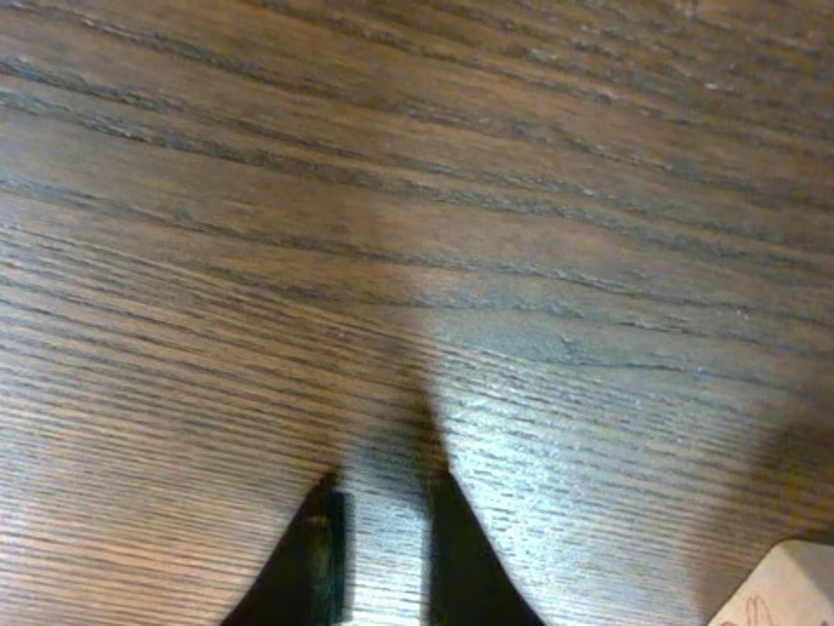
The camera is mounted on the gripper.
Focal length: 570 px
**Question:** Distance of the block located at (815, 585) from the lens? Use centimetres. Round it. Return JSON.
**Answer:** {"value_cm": 10}

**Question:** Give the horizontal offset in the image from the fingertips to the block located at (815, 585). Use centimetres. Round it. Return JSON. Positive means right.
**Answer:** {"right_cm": 8}

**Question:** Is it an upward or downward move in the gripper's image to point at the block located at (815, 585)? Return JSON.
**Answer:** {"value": "down"}

